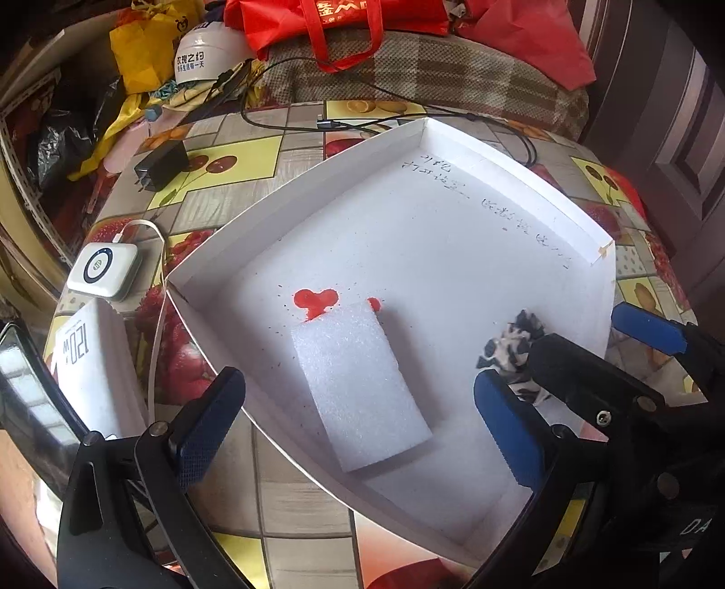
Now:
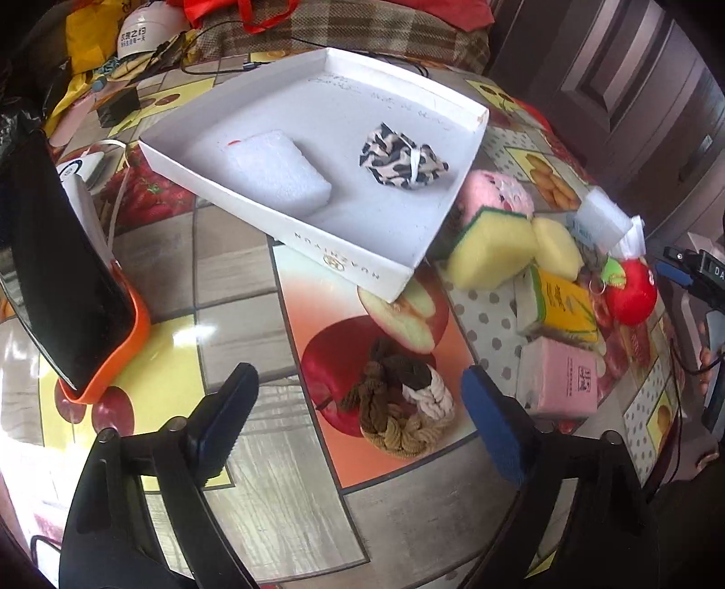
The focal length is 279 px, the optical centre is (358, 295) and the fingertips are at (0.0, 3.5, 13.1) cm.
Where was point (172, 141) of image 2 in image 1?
[213, 280]
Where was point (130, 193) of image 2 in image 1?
[169, 338]
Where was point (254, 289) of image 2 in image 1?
[328, 531]
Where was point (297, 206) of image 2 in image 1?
[385, 463]
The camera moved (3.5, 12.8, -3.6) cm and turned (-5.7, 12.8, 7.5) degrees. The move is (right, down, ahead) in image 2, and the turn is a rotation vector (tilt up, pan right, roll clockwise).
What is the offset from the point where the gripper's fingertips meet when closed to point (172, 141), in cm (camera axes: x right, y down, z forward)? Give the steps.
In image 1: (213, 280)
Lens distortion: too large to triangulate
Depth by eye ≈ 18.5 cm
Right of the camera ≈ -17.2 cm
Down from the camera ≈ -14.3 cm
From the fingertips = (right, down, depth) - fingertips = (-17.2, -14.3, 18.5) - (0.0, 3.5, 13.1) = (-17.2, -17.8, 5.4) cm
Between the fingers? no
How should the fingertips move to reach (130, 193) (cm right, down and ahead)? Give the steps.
In image 1: (169, 338)
Lens distortion: too large to triangulate
Depth by eye ≈ 17.3 cm
Right of the camera ≈ -20.2 cm
Down from the camera ≈ -9.1 cm
From the fingertips = (right, down, depth) - fingertips = (-20.2, -9.1, 17.3) - (0.0, 3.5, 13.1) = (-20.2, -12.6, 4.2) cm
Between the fingers? no
